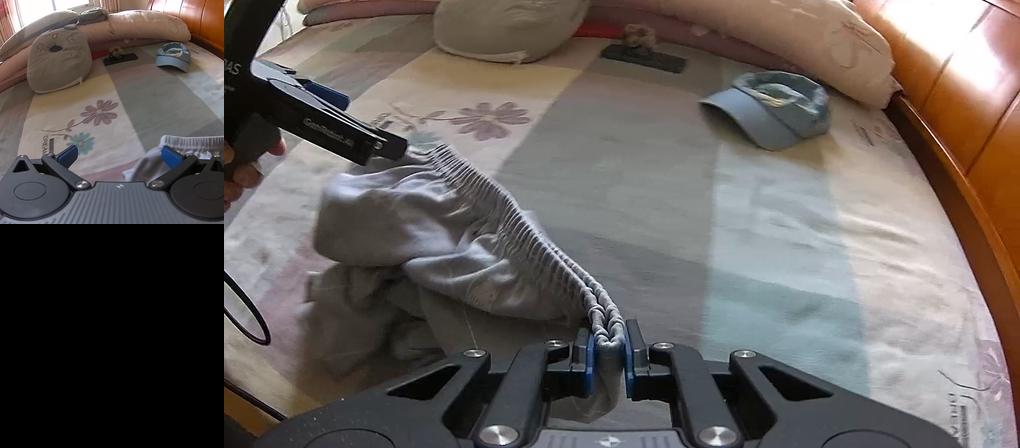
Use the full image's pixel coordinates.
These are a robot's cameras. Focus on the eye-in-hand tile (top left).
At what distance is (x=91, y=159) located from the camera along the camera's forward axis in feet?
0.883

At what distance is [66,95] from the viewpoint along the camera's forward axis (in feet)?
1.484

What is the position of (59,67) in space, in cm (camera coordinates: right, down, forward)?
(-21.3, -17.8, 46.2)

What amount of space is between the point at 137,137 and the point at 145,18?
74.3 cm

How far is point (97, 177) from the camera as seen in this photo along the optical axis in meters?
0.236

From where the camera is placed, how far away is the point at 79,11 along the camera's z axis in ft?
5.639

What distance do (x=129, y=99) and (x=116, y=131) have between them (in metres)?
0.120

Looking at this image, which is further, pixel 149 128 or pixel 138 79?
pixel 138 79

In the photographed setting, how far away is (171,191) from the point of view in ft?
0.163

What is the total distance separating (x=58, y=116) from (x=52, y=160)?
32.3cm

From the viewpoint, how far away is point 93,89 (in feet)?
1.484

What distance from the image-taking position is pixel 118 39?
2.119 feet

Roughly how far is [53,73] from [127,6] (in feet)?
7.244

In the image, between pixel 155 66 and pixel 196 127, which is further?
pixel 155 66

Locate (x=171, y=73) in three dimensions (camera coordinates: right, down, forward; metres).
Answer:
(0.236, -0.157, 0.456)

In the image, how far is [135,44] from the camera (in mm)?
706

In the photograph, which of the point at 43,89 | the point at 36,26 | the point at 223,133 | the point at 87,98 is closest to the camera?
the point at 223,133
